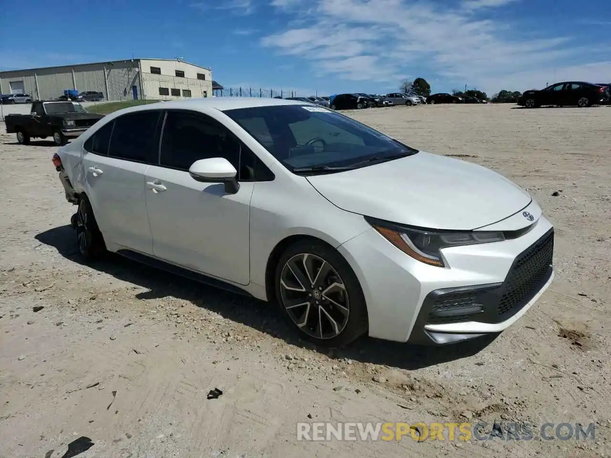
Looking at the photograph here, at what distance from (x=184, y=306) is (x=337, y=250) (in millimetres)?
1799

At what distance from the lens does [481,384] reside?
9.75 ft

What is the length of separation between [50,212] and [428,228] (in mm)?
6992

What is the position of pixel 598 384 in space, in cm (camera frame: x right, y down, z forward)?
(171, 91, 291)

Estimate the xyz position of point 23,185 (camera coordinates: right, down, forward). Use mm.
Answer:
(-5945, -911, 10516)

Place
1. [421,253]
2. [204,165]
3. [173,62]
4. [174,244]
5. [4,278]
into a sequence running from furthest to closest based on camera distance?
[173,62], [4,278], [174,244], [204,165], [421,253]

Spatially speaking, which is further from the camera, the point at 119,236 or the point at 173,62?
the point at 173,62

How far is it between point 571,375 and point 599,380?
0.15 metres

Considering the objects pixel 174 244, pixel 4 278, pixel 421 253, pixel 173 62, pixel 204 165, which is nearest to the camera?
pixel 421 253

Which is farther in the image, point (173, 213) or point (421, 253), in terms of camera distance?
point (173, 213)

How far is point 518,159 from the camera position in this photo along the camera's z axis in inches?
440

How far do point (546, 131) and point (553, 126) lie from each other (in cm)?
187

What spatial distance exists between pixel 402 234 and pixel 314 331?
965 mm

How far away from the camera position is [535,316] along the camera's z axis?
3762mm

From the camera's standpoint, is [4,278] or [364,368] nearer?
[364,368]

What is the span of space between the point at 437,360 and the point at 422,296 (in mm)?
656

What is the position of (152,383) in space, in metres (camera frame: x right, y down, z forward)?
(-0.97, 0.98, 3.15)

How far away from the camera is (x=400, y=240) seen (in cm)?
291

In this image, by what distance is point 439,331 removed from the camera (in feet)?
9.63

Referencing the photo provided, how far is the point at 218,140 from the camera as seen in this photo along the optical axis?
3889 millimetres

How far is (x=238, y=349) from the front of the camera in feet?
11.5

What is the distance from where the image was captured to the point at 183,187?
156 inches

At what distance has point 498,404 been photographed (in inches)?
110
